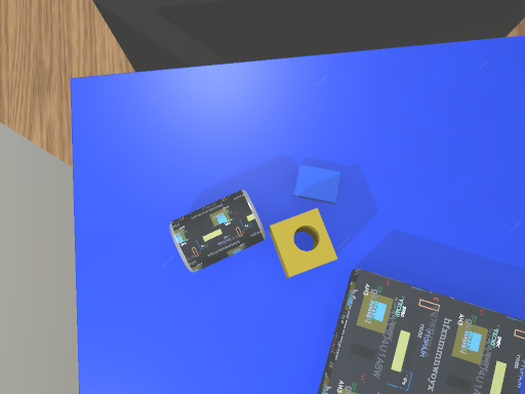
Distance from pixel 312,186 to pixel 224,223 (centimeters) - 14.6 cm
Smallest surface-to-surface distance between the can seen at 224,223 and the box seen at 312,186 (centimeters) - 6.0 cm
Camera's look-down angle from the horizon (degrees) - 79°
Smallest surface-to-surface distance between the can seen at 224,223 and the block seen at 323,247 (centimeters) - 0.7 cm
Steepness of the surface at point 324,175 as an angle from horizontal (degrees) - 0°
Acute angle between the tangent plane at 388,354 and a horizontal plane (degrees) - 0°
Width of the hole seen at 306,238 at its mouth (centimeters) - 3.2 cm
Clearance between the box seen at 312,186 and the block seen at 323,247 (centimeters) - 2.2 cm
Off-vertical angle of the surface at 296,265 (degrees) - 90°
